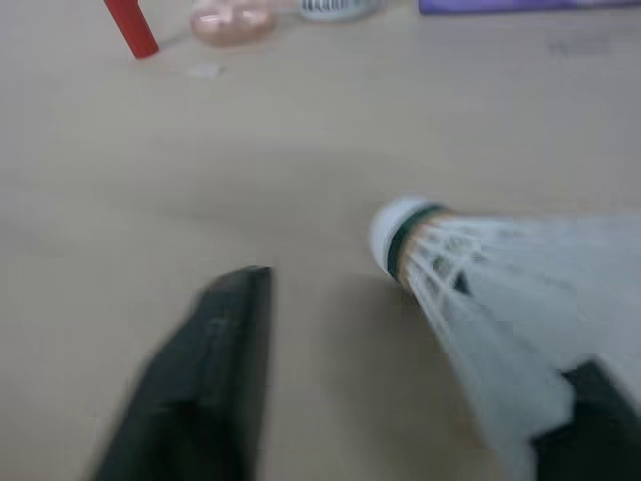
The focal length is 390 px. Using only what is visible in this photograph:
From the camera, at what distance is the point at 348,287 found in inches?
4.86

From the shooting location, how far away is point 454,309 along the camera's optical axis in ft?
0.255

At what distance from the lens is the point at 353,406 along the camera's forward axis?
0.289 ft

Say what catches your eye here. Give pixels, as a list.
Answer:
- white shuttlecock (470, 292)

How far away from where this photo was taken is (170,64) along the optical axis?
28.4 cm

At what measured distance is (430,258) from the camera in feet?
0.308

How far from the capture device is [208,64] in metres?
0.273

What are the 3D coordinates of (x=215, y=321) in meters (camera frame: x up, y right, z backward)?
(-0.013, -0.018, -0.066)

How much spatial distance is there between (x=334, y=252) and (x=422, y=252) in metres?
0.042

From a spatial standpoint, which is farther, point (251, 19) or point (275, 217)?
point (251, 19)

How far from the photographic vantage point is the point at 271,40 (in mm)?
283

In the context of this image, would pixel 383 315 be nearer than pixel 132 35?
Yes

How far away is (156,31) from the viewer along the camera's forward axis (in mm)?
336

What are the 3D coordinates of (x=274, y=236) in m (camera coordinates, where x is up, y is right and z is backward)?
(0.002, -0.018, -0.147)

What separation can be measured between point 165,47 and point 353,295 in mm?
287

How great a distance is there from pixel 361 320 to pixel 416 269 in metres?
0.025

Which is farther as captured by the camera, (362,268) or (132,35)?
(132,35)

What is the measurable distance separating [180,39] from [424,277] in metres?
0.315
